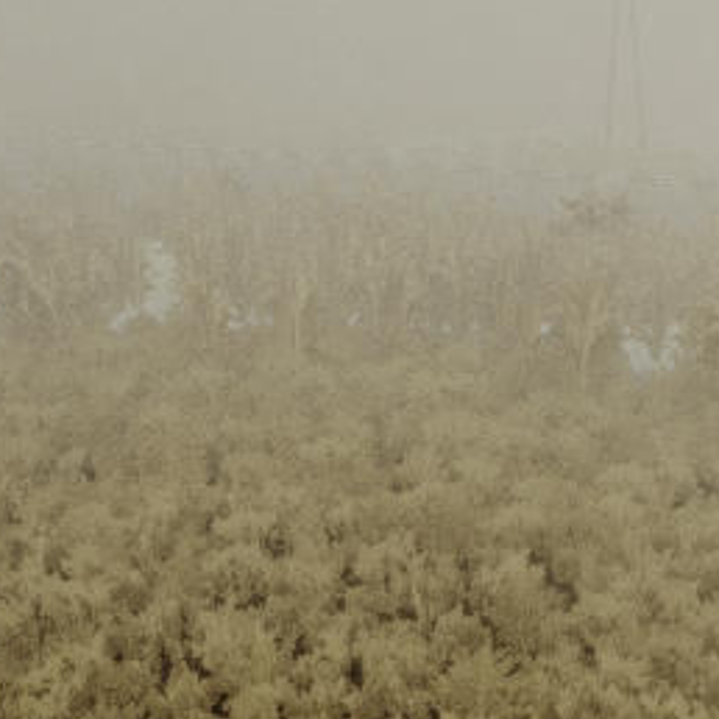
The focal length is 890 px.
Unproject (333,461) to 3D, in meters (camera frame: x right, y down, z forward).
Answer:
(-0.21, 1.12, 9.96)

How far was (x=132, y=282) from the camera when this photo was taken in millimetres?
18111

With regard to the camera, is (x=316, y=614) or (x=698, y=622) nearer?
(x=698, y=622)

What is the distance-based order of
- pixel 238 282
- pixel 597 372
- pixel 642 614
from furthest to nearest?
pixel 238 282 > pixel 597 372 > pixel 642 614

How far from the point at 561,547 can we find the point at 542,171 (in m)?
23.9

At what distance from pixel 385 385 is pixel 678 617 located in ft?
18.6

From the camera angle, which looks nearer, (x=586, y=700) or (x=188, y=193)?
(x=586, y=700)

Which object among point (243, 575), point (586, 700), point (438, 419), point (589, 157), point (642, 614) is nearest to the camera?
point (586, 700)

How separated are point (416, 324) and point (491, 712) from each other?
8573 millimetres

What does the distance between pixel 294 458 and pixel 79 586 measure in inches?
140

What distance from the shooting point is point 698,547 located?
8.24 m

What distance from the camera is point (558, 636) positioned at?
6501 millimetres

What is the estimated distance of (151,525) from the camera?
8.73m

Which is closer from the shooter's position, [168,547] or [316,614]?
[316,614]

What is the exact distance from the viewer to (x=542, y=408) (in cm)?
1149

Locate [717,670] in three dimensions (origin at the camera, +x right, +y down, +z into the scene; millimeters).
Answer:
(2657, 2307, 6203)

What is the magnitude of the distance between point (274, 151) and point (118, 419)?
1026 inches

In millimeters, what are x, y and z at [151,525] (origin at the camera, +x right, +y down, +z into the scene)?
(-1833, 1546, 8727)

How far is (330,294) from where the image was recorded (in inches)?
610

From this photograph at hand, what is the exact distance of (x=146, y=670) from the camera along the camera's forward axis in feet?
23.4

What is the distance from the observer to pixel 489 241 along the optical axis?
57.0ft
